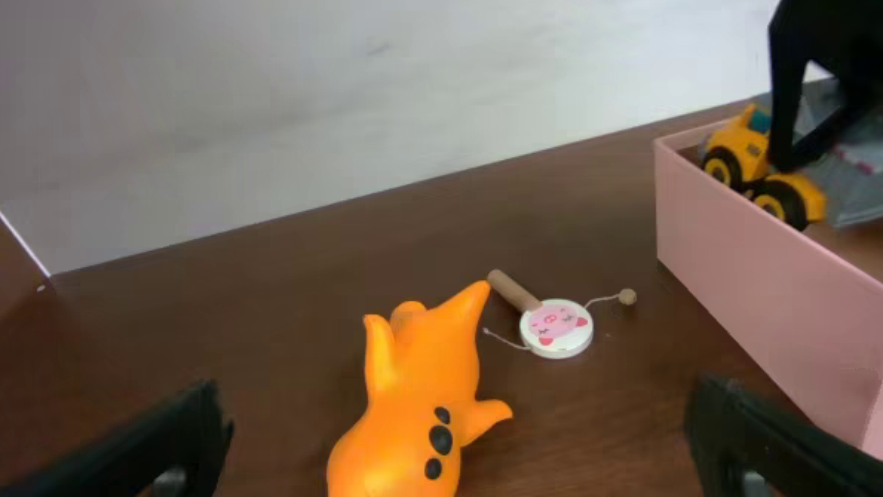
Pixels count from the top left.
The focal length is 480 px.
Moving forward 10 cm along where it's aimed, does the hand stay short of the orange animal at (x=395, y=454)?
No.
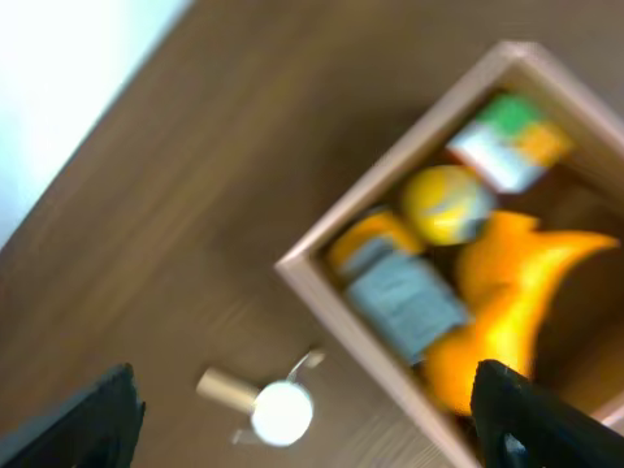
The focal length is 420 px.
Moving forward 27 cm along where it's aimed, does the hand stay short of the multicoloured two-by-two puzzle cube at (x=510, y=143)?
No.
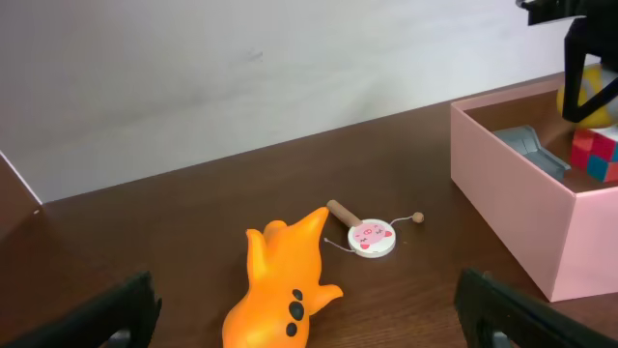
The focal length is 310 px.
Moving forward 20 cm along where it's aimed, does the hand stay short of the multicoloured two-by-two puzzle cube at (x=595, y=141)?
Yes.
